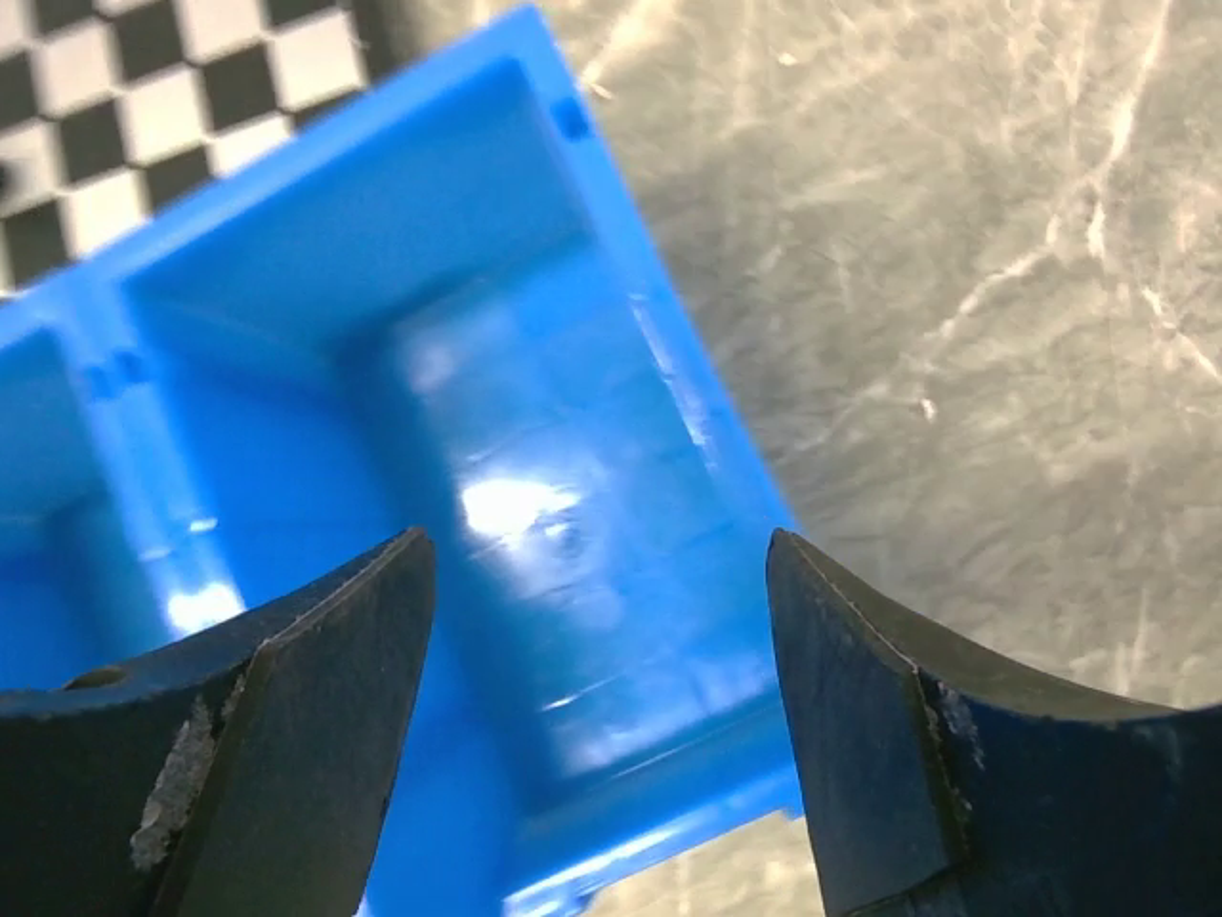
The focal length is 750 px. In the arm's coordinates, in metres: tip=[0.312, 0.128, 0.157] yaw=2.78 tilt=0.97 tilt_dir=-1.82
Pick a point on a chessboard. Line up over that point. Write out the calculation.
Chessboard: pixel (134, 100)
Spot straight below the gripper: (678, 534)
Offset right in the image: about -0.232 m
Offset up in the image: about 0.186 m
Image right, in the arm's axes = (cos(yaw), sin(yaw)) = (cos(2.78), sin(2.78)) = (-0.935, 0.354)
Image up, in the arm's axes = (-sin(yaw), cos(yaw)) = (-0.354, -0.935)
Move = offset right * image right + offset up * image up = -0.232 * (-0.935, 0.354) + 0.186 * (-0.354, -0.935) = (0.151, -0.256) m
Target = tip + move = (0.312, 0.128) + (0.151, -0.256) = (0.463, -0.128) m
Length of the move = sqrt(0.151^2 + (-0.256)^2) = 0.297 m
Lined up before the move (within 0.02 m)? 0.297 >= 0.02, so no
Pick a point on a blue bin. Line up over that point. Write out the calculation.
Blue bin: pixel (413, 323)
Spot straight below the gripper: (678, 534)
Offset right in the image: about -0.109 m
Offset up in the image: about 0.086 m
Image right, in the arm's axes = (cos(yaw), sin(yaw)) = (cos(2.78), sin(2.78)) = (-0.935, 0.354)
Image up, in the arm's axes = (-sin(yaw), cos(yaw)) = (-0.354, -0.935)
Move = offset right * image right + offset up * image up = -0.109 * (-0.935, 0.354) + 0.086 * (-0.354, -0.935) = (0.071, -0.119) m
Target = tip + move = (0.312, 0.128) + (0.071, -0.119) = (0.383, 0.009) m
Length of the move = sqrt(0.071^2 + (-0.119)^2) = 0.139 m
Lined up before the move (within 0.02 m)? 0.139 >= 0.02, so no
